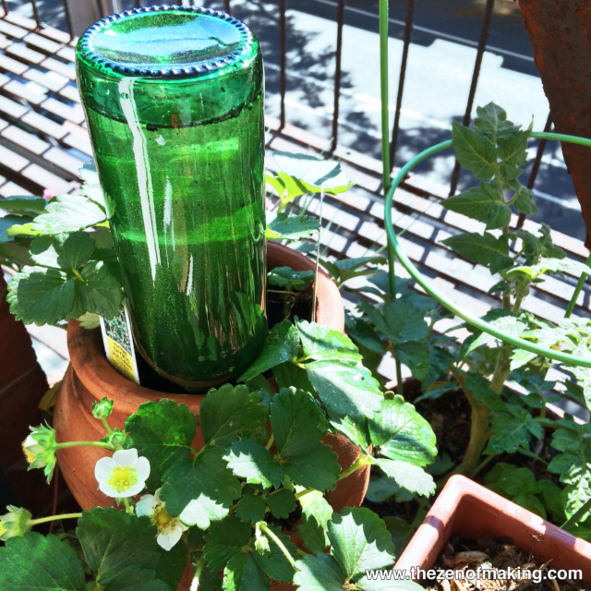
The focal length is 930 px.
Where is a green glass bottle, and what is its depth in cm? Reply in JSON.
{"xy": [182, 183], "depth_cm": 39.0}
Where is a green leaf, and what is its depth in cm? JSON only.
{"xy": [302, 441], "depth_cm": 41.3}
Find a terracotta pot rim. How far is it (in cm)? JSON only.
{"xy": [109, 378], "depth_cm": 45.1}
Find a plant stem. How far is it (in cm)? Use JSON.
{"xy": [317, 258], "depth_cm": 48.1}
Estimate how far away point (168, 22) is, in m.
0.405
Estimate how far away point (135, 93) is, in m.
0.368
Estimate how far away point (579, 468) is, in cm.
52.0
